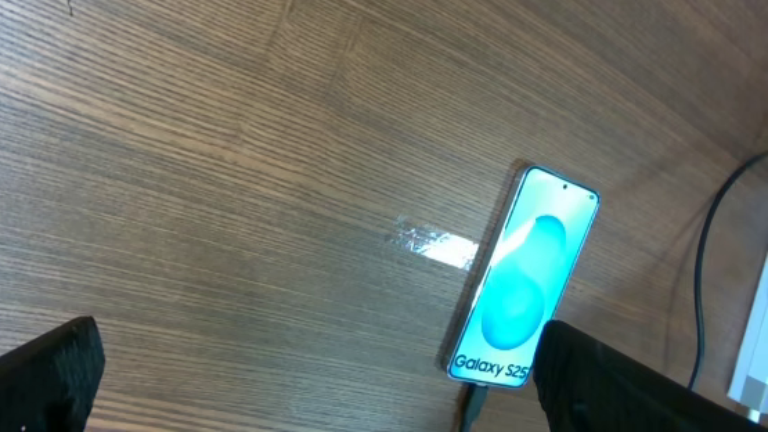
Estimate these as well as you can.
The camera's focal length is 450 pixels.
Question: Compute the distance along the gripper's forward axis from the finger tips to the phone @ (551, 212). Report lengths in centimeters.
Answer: Around 17.8 centimeters

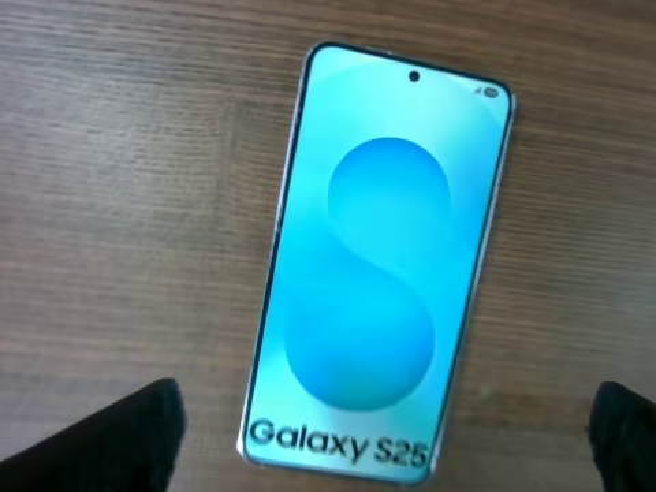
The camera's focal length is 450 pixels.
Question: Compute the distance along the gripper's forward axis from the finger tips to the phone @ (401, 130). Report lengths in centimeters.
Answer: Around 7.7 centimeters

